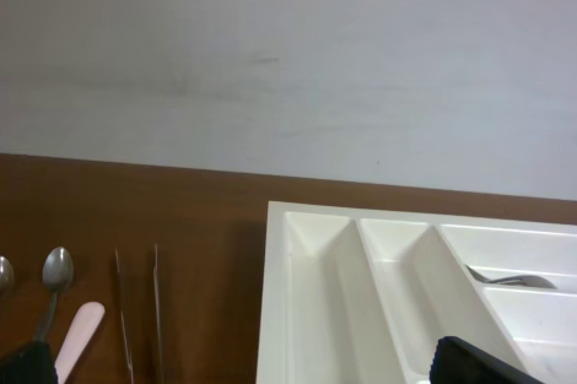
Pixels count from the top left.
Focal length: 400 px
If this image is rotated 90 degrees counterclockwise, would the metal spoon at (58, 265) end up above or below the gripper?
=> Below.
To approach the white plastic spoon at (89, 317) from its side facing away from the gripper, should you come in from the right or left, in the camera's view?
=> Left.
